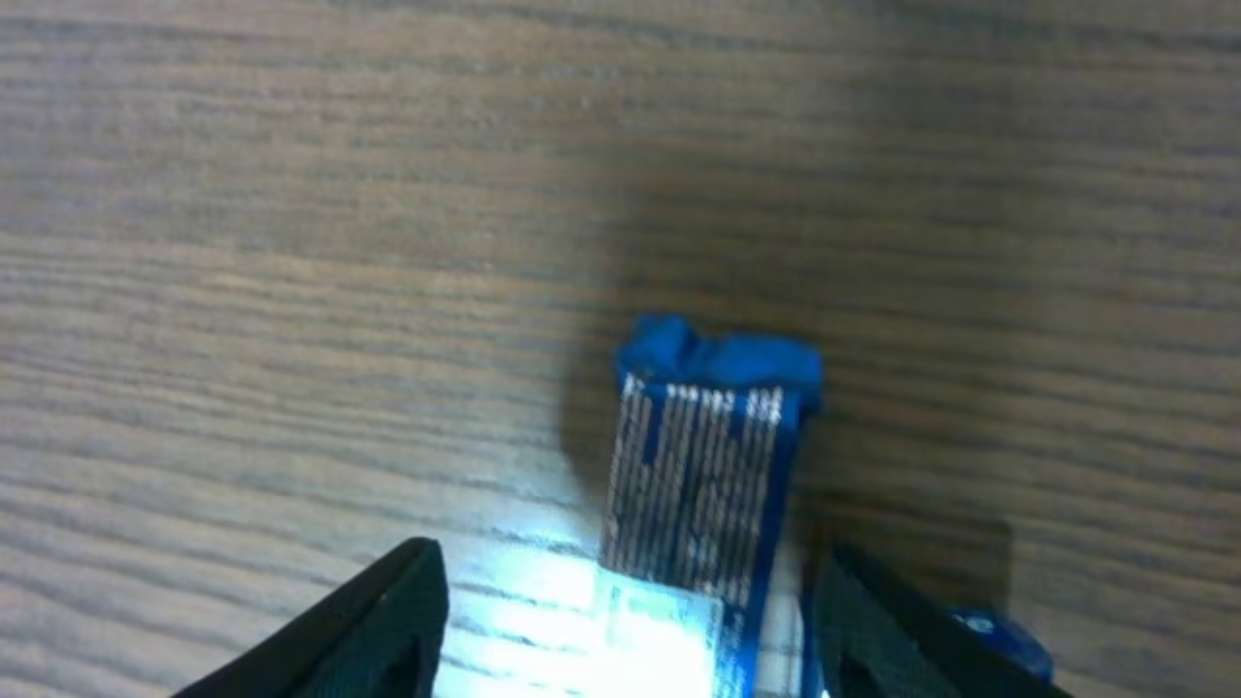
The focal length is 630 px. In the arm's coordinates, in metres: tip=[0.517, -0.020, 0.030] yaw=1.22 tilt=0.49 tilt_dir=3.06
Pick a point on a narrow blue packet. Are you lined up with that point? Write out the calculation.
Narrow blue packet: pixel (708, 483)
Where the gripper would land: (635, 538)
Error right in the picture: about 0.013 m
Error up in the picture: about 0.011 m
Picture right, in the arm's axes = (cos(yaw), sin(yaw)) = (cos(1.22), sin(1.22)) = (0.344, 0.939)
Picture up, in the arm's axes = (-sin(yaw), cos(yaw)) = (-0.939, 0.344)
Move = error right * picture right + error up * picture up = 0.013 * (0.344, 0.939) + 0.011 * (-0.939, 0.344) = (-0.006, 0.016) m
New position = tip + move = (0.517, -0.020) + (-0.006, 0.016) = (0.511, -0.004) m
Length of the move = sqrt((-0.006)^2 + 0.016^2) = 0.017 m
Lined up (within 0.02 m)? 0.017 < 0.02, so yes
